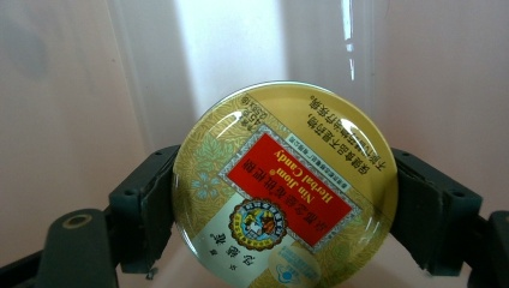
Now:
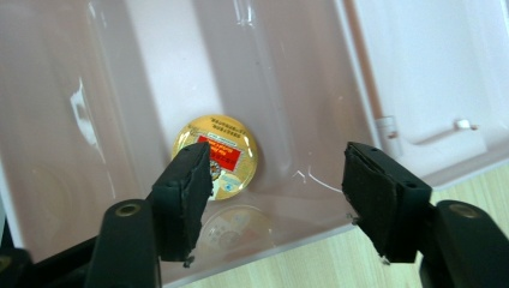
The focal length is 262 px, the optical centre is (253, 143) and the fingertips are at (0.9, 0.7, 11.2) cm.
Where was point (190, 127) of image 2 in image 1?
[246, 103]
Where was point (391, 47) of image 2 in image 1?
out of view
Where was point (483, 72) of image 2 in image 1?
out of view
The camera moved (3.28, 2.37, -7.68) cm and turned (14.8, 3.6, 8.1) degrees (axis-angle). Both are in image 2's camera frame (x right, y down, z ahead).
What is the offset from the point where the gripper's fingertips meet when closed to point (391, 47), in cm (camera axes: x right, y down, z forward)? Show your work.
Match in image 1: out of view, so can't triangulate
Estimated depth ~ 16.0 cm
Right of the camera = (x - centre x) * depth / focal length = (391 - 253) * 16.0 / 262 = 8.4 cm
Down from the camera = (y - centre y) * depth / focal length = (47 - 143) * 16.0 / 262 = -5.9 cm
Offset = (right, down, depth) - fingertips = (8.4, -5.9, 16.0) - (0.9, 0.7, 11.2) = (7.5, -6.6, 4.8) cm
Between the fingers? no
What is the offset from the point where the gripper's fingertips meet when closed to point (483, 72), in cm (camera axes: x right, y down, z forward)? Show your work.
Match in image 1: out of view, so can't triangulate
Estimated depth ~ 18.3 cm
Right of the camera = (x - centre x) * depth / focal length = (483 - 253) * 18.3 / 262 = 16.1 cm
Down from the camera = (y - centre y) * depth / focal length = (72 - 143) * 18.3 / 262 = -5.0 cm
Offset = (right, down, depth) - fingertips = (16.1, -5.0, 18.3) - (0.9, 0.7, 11.2) = (15.2, -5.7, 7.1) cm
Between the fingers? no
